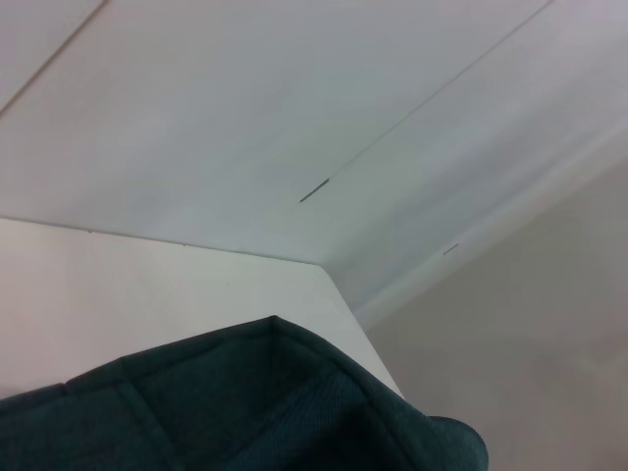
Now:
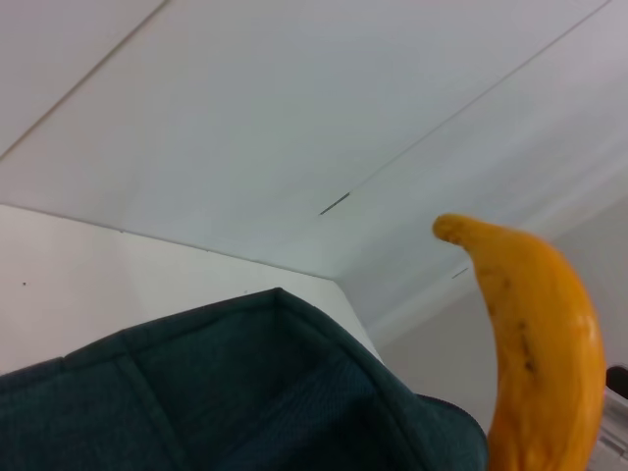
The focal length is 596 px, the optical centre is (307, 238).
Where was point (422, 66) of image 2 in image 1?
[396, 46]
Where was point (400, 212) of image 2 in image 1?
[384, 194]
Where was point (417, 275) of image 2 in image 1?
[406, 254]
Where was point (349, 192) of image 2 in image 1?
[329, 178]
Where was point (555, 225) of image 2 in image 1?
[545, 197]
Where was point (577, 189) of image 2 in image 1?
[566, 161]
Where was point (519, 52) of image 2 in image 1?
[499, 27]
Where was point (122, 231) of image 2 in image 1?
[88, 230]
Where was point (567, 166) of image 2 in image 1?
[555, 139]
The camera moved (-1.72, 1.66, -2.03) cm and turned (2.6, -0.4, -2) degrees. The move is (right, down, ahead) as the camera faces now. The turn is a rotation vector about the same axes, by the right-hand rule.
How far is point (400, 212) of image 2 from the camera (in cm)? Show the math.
Same point in image 1: (384, 194)
Lens distortion: small
With the camera's turn undone = (384, 194) rotated by (-2.6, 0.4, 2) degrees = (389, 224)
Disparity in y = 224 - 212 = 12 px
Pixels from centre = 224 - 238 = -14 px
Depth = (focal length · move down - pixels from centre · move ahead) / disparity = (596 · 1.66 - (-14) · (-2.03)) / 12 = (989.36 - 28.42) / 12 = 960.94 / 12 = 80.1 cm
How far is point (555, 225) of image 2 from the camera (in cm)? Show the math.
Same point in image 1: (545, 197)
Lens distortion: small
With the camera's turn undone = (545, 197) rotated by (-2.6, 0.4, 2) degrees = (550, 232)
Disparity in y = 232 - 225 = 7 px, too small to triangulate
Depth ≈ 126.0 cm
